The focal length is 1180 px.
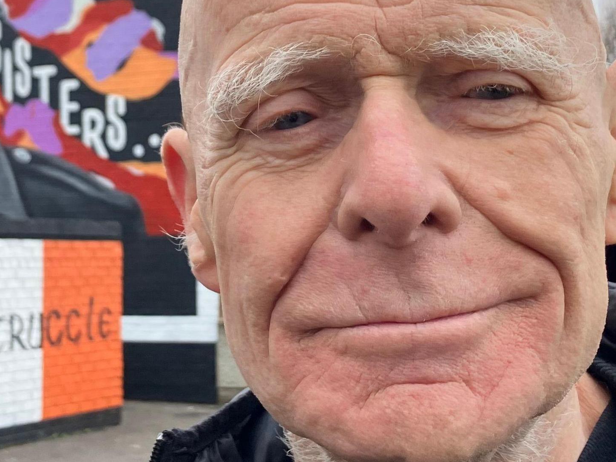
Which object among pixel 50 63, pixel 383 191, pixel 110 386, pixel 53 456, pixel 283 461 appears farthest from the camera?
pixel 50 63

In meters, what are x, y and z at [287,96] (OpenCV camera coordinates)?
(-0.02, -0.16, 1.41)

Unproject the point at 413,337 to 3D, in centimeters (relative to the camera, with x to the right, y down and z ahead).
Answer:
(11, 11, 128)

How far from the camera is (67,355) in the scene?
487 inches

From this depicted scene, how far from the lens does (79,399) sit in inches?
491

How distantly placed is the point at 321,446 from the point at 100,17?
14390 mm

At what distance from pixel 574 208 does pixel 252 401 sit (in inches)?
33.3

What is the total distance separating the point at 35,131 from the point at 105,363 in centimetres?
405

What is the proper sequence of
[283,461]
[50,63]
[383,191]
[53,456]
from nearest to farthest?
[383,191], [283,461], [53,456], [50,63]

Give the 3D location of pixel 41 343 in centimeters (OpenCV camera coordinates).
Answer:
(-275, 116, 1203)

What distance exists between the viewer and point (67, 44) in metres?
15.3

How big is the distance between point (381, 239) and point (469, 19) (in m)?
0.28

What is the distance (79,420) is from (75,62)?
5.13m

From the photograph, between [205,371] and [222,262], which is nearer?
[222,262]

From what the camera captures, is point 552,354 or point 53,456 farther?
point 53,456

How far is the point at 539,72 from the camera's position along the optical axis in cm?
140

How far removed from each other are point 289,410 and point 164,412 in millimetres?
12777

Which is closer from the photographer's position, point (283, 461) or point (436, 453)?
point (436, 453)

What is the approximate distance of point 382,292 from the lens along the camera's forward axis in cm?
131

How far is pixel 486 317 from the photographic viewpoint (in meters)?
1.32

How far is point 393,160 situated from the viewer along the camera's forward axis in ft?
4.23

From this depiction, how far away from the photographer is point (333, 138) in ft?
4.58

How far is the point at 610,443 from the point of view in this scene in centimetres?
171
